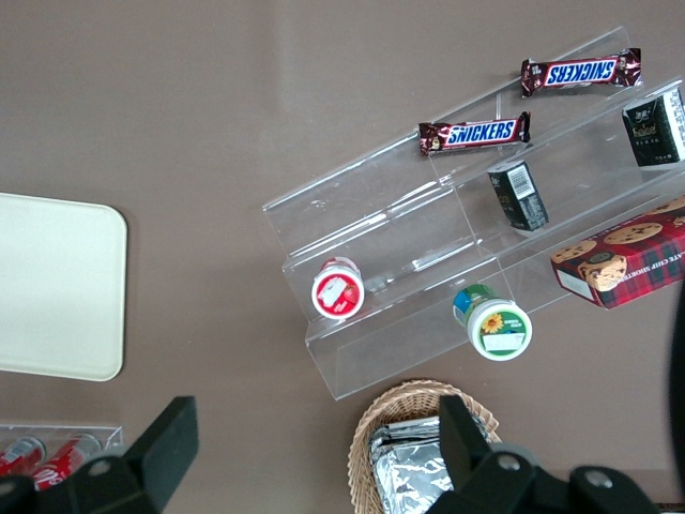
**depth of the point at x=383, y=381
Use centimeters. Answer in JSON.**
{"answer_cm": 61.8}

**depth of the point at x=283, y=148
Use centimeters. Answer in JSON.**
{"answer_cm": 56.2}

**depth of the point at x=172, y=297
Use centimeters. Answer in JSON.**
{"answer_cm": 59.9}

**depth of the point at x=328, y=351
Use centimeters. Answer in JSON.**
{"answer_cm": 56.5}

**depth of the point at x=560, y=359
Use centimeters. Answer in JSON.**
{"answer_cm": 60.7}

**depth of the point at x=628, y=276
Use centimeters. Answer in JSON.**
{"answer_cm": 35.1}

